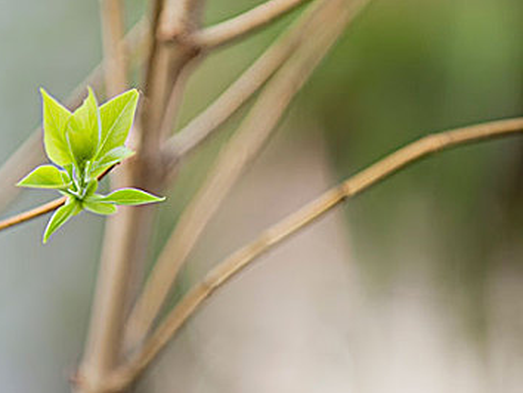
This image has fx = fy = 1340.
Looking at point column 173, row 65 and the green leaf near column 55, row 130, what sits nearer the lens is the green leaf near column 55, row 130.
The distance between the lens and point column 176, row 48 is 44.5 cm.
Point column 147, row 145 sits 44.9 cm from the camera.
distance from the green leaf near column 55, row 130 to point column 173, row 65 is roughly 15.2 cm
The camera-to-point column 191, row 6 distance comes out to 44.5 cm.
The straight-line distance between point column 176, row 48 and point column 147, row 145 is 3.4 cm.
